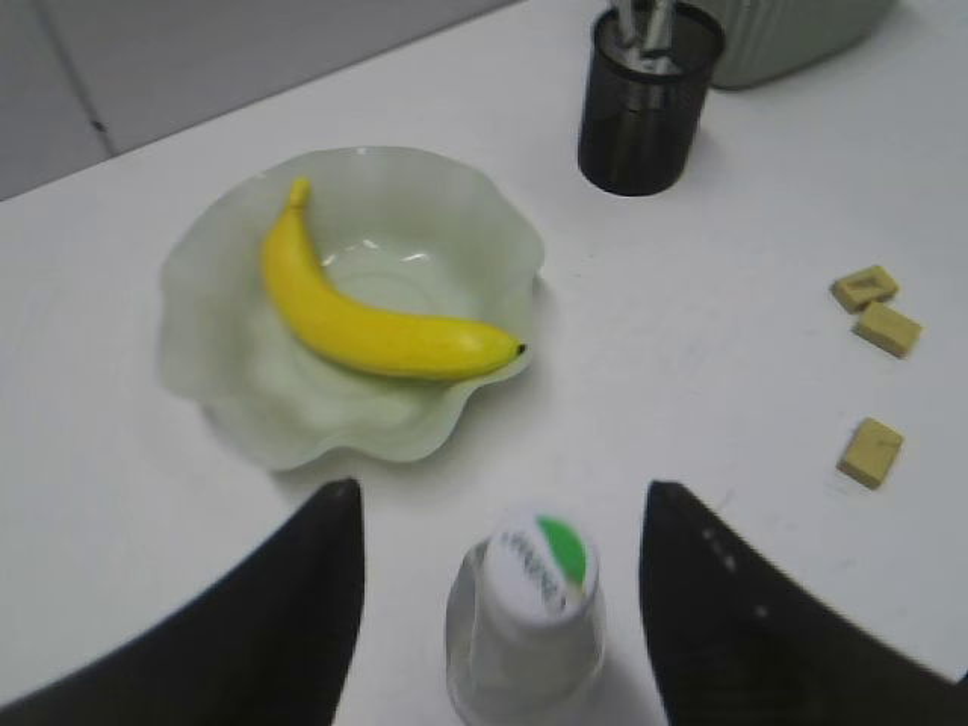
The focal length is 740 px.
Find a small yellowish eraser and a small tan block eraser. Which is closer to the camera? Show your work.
Small yellowish eraser: at (868, 457), depth ≈ 39.0 cm
Small tan block eraser: at (882, 325), depth ≈ 43.6 cm
Depths: 39.0 < 43.6
Closer: small yellowish eraser
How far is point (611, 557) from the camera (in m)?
0.37
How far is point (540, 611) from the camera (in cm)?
19.6
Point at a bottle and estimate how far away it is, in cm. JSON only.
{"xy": [525, 619], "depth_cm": 19.6}
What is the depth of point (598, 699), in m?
0.34
